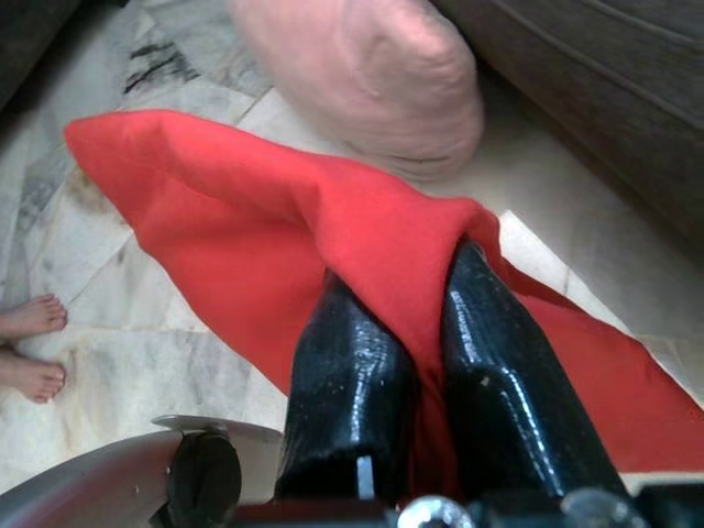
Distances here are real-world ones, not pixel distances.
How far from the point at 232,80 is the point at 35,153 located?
0.560m

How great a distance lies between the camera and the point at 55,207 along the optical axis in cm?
100.5

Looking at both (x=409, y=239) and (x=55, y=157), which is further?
(x=55, y=157)

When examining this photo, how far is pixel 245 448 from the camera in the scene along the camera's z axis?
0.996ft

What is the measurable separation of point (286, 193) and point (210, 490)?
0.307 m

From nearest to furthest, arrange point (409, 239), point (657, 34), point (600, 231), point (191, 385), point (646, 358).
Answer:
point (409, 239), point (646, 358), point (657, 34), point (600, 231), point (191, 385)

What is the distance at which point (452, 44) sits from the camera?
0.373 m

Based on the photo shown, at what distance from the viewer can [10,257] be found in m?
1.045

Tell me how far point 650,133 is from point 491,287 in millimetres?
311

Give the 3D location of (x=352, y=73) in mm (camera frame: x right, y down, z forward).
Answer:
(1, -180, 441)

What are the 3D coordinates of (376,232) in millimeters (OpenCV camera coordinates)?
(4, -3, 67)

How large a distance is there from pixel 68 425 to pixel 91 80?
0.754 metres

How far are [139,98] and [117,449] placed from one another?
0.850m

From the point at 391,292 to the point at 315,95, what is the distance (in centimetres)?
49.2

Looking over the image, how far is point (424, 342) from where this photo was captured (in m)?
0.057

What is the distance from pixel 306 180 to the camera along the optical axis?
0.087 meters

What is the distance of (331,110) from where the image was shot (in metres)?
0.514

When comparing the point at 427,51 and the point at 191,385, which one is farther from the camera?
the point at 191,385

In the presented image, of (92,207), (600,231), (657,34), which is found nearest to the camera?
(657,34)

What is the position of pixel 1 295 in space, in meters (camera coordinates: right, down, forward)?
(-0.826, 0.098, 1.043)

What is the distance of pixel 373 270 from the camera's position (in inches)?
2.43

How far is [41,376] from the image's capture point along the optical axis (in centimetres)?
92.9
